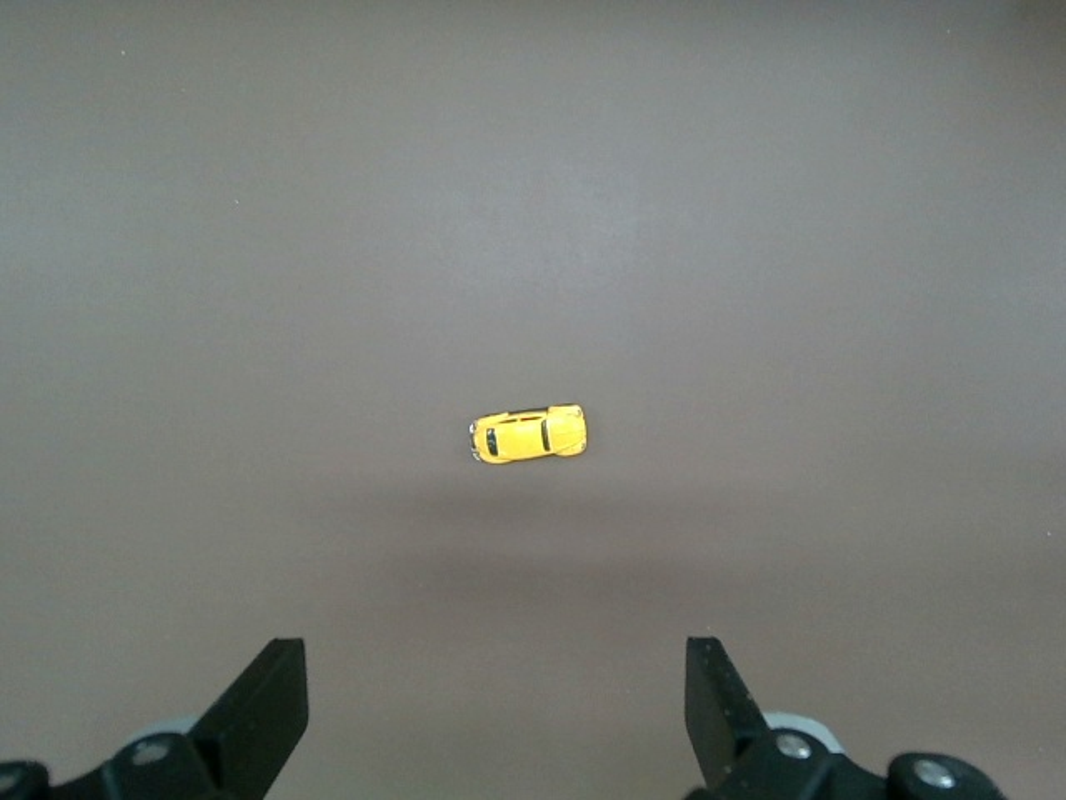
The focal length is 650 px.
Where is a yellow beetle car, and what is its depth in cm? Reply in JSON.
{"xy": [505, 437], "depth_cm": 59.3}
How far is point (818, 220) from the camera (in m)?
0.592
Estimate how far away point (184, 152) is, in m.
0.603
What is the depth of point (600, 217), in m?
0.598
